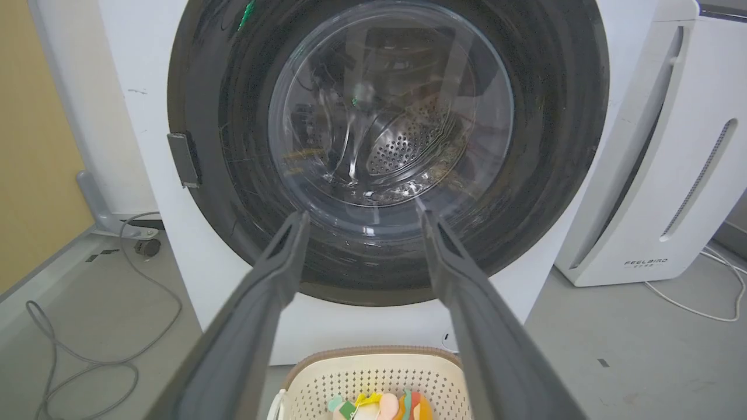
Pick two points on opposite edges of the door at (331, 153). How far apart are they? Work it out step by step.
Actual size ≈ 46.4 cm
Endpoints: (189, 153), (594, 153)
Size in pixels = 594 - 189 = 405 px
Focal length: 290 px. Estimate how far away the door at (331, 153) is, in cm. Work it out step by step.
Depth = focal length · actual size / size in pixels = 290 · 46.4 / 405 = 33.2 cm
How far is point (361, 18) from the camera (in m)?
0.300
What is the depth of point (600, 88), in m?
0.293
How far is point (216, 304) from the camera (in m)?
0.455
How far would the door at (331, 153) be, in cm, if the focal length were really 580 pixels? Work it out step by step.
Depth = focal length · actual size / size in pixels = 580 · 46.4 / 405 = 66.4 cm
